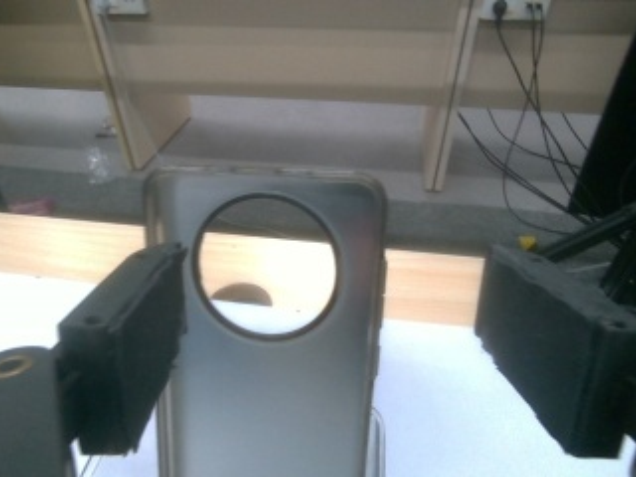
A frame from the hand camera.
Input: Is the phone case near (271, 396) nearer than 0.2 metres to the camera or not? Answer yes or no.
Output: Yes
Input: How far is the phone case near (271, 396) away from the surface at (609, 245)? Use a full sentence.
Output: The 3D distance between the phone case near (271, 396) and the surface at (609, 245) comes to 1.37 metres.
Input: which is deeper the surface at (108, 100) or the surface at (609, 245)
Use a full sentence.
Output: Between the surface at (108, 100) and the surface at (609, 245), the object deeper in the scene is the surface at (108, 100).
